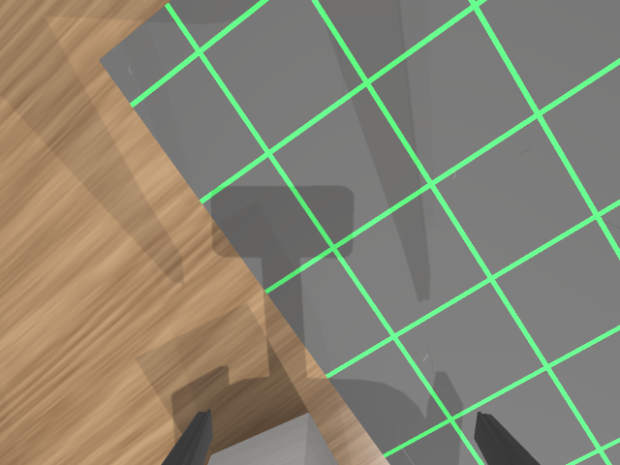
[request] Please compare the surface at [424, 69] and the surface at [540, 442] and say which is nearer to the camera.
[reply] The surface at [424, 69].
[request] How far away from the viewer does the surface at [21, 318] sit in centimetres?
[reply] 15.7 cm.
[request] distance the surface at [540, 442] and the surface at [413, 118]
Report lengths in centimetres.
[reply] 14.2 cm.
